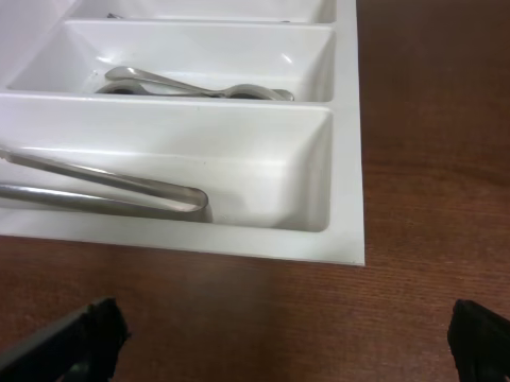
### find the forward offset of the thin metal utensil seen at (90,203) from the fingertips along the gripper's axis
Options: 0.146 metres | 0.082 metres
0.146 metres

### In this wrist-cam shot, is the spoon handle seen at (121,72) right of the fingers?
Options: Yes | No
No

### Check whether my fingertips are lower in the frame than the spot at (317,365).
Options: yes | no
no

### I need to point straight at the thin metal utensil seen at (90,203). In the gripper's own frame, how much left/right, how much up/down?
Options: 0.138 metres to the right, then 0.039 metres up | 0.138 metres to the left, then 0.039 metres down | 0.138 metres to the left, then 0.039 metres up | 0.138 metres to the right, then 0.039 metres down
0.138 metres to the left, then 0.039 metres down

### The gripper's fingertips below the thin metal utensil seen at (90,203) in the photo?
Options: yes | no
yes

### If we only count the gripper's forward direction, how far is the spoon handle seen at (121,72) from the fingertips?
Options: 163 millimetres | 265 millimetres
265 millimetres

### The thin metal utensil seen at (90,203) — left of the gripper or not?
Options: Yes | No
Yes

